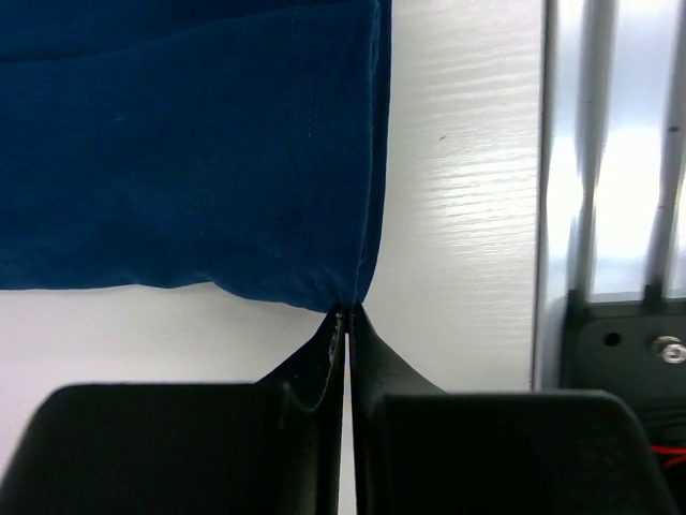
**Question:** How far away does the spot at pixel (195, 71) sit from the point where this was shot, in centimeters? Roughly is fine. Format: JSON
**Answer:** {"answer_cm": 15}

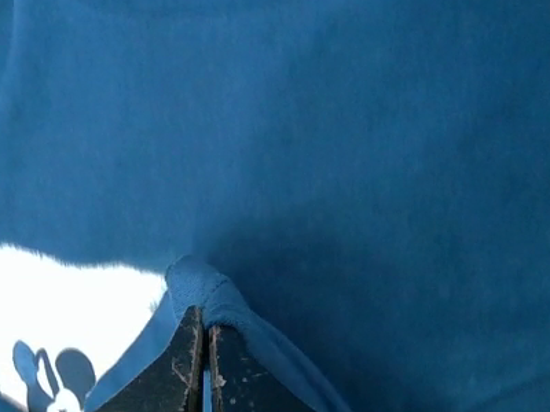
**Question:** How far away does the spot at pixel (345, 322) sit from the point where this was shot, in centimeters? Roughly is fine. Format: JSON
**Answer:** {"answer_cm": 17}

